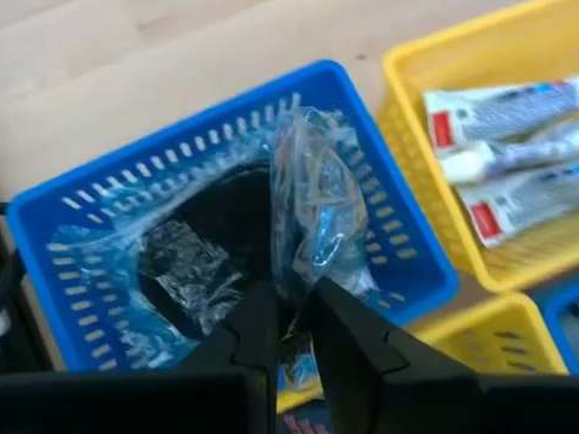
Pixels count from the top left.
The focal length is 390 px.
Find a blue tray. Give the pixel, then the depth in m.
<81, 223>, 0.165m

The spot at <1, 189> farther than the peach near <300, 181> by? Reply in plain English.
This photo doesn't show any peach.

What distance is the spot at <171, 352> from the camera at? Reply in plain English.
Close to 0.167m.

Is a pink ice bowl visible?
No.

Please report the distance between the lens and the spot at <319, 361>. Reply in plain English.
I'd estimate 0.095m.

